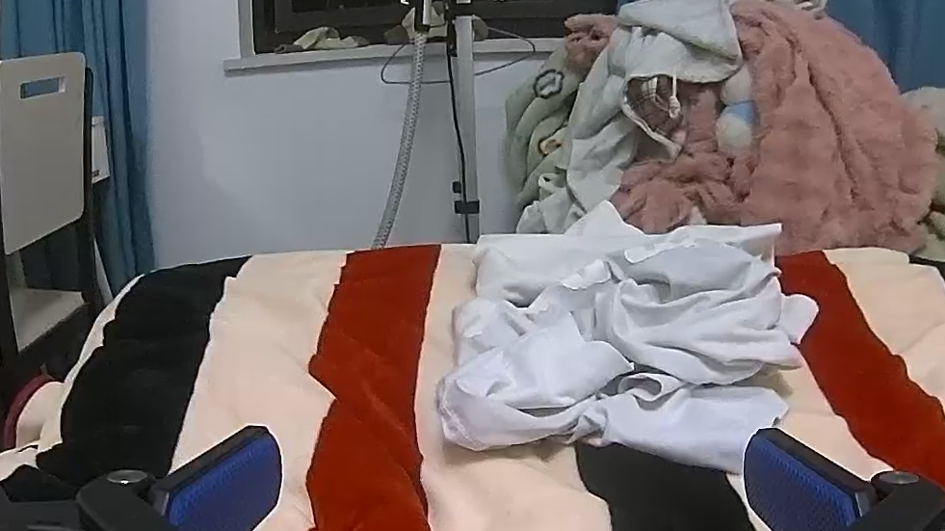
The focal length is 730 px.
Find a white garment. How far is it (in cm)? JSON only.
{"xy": [643, 345], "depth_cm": 50.0}
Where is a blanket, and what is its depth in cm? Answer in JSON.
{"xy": [938, 371], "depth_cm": 52.7}
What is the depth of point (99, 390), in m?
0.445
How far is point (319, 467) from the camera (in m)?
0.410
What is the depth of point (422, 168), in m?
1.648
